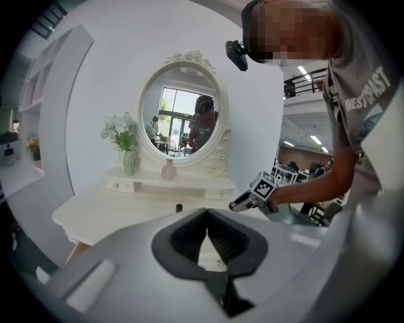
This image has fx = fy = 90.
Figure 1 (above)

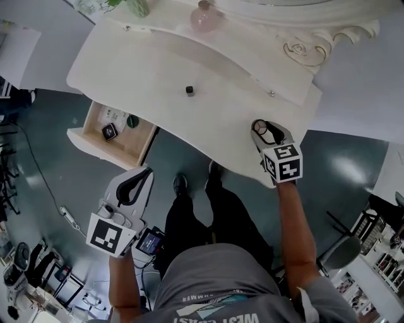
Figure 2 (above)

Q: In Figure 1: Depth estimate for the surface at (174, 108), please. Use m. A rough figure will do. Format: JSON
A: {"result_m": 0.51}
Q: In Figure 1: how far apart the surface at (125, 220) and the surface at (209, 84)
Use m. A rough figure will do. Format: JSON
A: {"result_m": 0.81}
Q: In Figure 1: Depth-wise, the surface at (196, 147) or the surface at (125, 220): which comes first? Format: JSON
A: {"result": "surface at (125, 220)"}
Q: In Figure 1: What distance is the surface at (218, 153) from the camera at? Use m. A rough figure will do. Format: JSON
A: {"result_m": 0.59}
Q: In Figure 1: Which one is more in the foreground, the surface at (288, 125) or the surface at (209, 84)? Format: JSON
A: {"result": "surface at (209, 84)"}
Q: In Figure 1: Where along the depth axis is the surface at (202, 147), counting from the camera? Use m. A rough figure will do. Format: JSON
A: {"result_m": 0.57}
